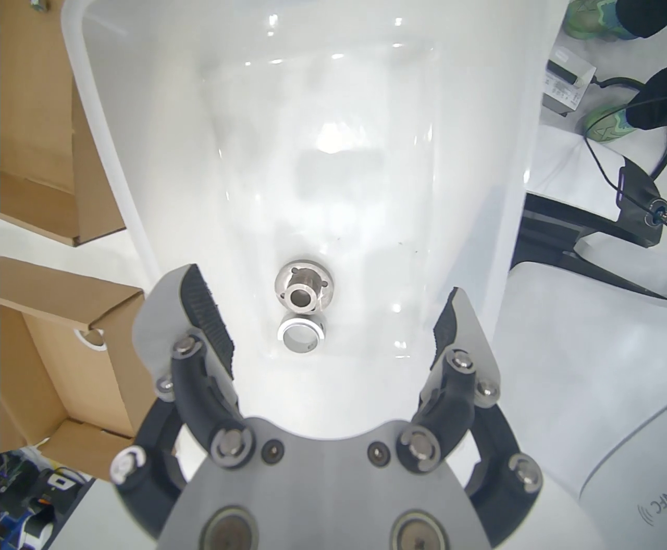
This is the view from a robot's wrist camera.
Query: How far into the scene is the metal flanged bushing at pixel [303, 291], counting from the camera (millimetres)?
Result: 223 mm.
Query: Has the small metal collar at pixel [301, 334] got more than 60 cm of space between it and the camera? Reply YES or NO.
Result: NO.
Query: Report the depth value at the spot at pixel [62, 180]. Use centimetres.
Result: 21.5 cm.
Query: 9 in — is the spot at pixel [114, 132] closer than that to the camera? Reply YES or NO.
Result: YES.
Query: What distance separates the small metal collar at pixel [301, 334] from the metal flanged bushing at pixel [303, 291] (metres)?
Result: 0.061 m.
